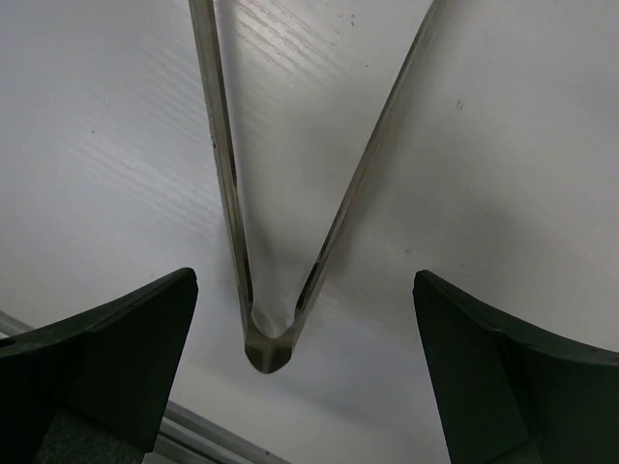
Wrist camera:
What is the distance between the camera and point [5, 270]? Tell me briefly.
Measured from the camera, point [5, 270] is 7.0 inches away.
What is the distance between the camera and point [356, 254]? Tell me briefly.
Measured from the camera, point [356, 254] is 6.5 inches away.
What is the distance between the camera and point [264, 274]? Tell me briefly.
Measured from the camera, point [264, 274] is 6.7 inches away.
What is the distance between the camera and point [476, 291]? Tell me briefly.
Measured from the camera, point [476, 291] is 6.6 inches away.
What is the distance between the camera and point [430, 411]? Tell me briefly.
Measured from the camera, point [430, 411] is 7.5 inches away.
What is the distance between the camera and point [391, 360]? Tell me briefly.
Measured from the camera, point [391, 360] is 7.1 inches away.
